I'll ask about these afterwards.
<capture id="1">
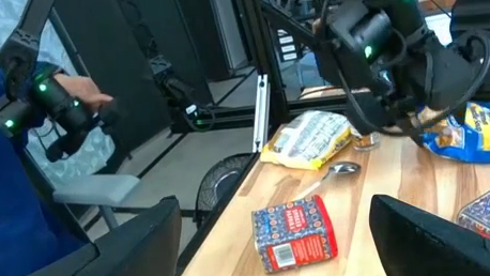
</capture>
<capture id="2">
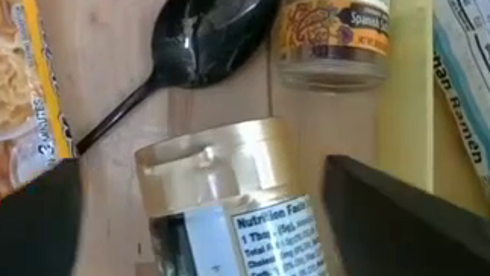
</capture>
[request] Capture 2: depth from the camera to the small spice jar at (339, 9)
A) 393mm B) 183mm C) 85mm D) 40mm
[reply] B)
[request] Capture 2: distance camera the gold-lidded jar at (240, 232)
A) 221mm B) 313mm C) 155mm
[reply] C)
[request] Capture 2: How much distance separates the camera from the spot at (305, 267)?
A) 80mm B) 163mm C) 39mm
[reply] B)
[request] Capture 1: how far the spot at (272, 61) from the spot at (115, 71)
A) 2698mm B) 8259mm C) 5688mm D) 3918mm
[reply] A)
